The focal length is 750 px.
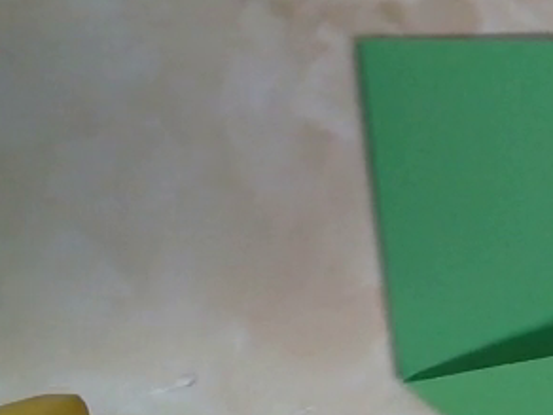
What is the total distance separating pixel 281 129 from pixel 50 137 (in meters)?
0.059

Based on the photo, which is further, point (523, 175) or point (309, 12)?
point (523, 175)

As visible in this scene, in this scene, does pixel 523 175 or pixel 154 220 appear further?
pixel 523 175

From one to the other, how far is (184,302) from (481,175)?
101 mm

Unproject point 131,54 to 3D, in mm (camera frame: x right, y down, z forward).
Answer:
(-35, -38, 191)

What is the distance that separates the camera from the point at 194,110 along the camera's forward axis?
0.196 m

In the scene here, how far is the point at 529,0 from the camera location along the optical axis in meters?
0.246

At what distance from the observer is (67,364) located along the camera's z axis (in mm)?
180

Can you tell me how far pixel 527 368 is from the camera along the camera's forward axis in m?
0.222

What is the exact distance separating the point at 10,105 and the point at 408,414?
0.434ft

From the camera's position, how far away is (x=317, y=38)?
212 mm

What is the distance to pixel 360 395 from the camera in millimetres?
208

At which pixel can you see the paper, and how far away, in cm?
[499, 216], 23.2 cm

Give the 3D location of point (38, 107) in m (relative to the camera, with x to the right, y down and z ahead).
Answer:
(-0.054, -0.024, 0.182)

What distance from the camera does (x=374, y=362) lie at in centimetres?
21.0

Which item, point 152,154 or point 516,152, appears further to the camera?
point 516,152

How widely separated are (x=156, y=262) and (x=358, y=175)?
6.2 centimetres

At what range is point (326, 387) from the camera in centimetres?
20.4
